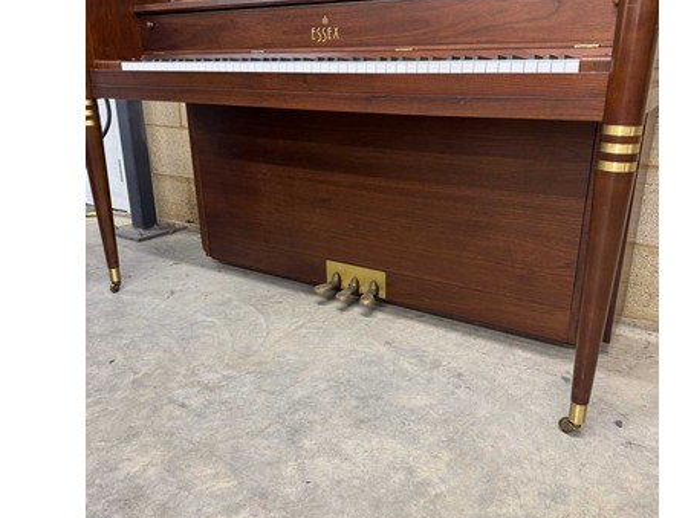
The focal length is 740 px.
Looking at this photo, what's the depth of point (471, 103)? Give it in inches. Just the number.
56.1
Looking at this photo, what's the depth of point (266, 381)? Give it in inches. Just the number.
66.5
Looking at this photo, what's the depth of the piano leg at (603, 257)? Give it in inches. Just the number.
54.3
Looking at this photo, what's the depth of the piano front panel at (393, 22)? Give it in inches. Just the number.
67.9
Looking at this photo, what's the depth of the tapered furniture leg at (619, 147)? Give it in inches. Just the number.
51.4
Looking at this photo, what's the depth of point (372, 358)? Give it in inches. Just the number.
70.7
